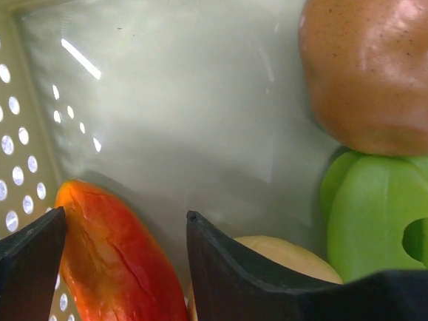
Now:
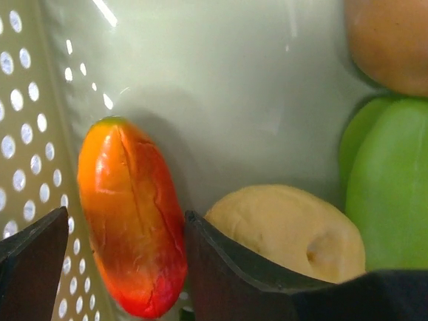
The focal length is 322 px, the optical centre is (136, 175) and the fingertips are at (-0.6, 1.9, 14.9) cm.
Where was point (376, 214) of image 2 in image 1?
[356, 260]
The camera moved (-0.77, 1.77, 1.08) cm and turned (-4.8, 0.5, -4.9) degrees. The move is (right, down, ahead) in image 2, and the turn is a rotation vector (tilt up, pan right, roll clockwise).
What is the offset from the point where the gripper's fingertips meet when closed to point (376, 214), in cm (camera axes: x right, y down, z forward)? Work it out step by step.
Match in image 1: (356, 260)
Lens distortion: small
Without the rotation = (356, 260) rotated by (4.8, -0.5, 4.9) degrees = (341, 249)
Parallax in x = 341 - 376 = -35 px
Pixels from centre = 341 - 136 = 205 px
Depth = (focal length * move right - pixels from centre * move ahead) / parallax = (322 * (-0.77) - 205 * 1.08) / (-35) = (-247.94 - 221.4) / (-35) = -469.34 / (-35) = 13.4 cm
Right of the camera = (x - centre x) * depth / focal length = (376 - 136) * 13.4 / 322 = 10.0 cm
Down from the camera = (y - centre y) * depth / focal length = (214 - 175) * 13.4 / 322 = 1.6 cm
From the fingertips = (right, down, depth) - fingertips = (10.0, 1.6, 13.4) - (-0.6, 1.9, 14.9) = (10.6, -0.3, -1.5) cm
If I closed now, would that point be between the fingertips? no
